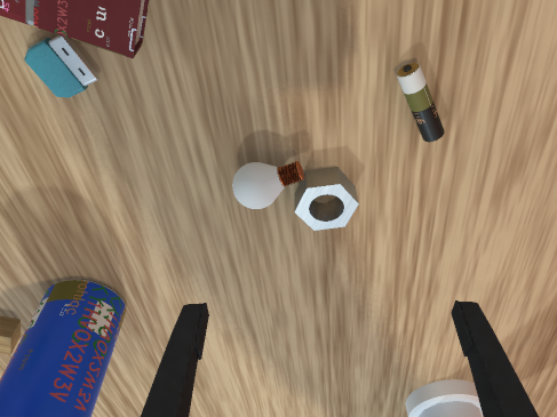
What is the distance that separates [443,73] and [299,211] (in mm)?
128

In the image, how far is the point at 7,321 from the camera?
1.380ft

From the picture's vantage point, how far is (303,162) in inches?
12.27

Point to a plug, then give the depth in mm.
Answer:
(61, 66), 264 mm

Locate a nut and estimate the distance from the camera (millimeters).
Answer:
(327, 210), 327 millimeters

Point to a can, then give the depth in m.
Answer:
(53, 376), 0.322 m

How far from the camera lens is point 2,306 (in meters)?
0.414

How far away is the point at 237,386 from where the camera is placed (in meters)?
0.502

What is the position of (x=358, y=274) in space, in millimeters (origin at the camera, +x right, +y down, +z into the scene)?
(69, 57, 384)

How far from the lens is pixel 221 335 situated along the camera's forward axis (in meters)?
0.441

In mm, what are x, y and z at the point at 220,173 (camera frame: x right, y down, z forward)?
(-40, -24, 319)

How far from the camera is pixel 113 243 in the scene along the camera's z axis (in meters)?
0.364

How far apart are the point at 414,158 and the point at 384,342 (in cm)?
21.9

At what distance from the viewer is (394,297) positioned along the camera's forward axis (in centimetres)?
40.3

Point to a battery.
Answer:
[420,102]

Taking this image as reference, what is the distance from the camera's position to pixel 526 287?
39.3cm

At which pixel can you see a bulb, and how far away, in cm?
[263, 183], 29.1 cm
